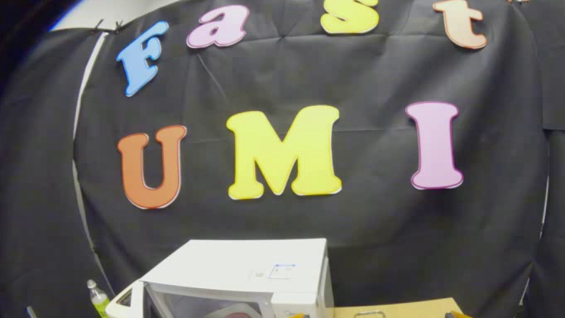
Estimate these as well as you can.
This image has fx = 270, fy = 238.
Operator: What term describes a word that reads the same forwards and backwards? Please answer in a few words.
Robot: A palindrome
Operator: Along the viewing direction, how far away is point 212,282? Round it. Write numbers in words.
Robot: Nineteen inches
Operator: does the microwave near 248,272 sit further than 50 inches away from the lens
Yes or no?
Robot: No
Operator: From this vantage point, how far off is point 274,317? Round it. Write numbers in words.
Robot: Sixteen inches
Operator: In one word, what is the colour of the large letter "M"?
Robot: Yellow
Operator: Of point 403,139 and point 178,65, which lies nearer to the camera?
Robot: Point 403,139
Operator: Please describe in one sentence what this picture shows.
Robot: The picture shows colourful cut-out letters spelling "Fast UMI" on a dark fabric backdrop, with a white box-shaped appliance in front of it.
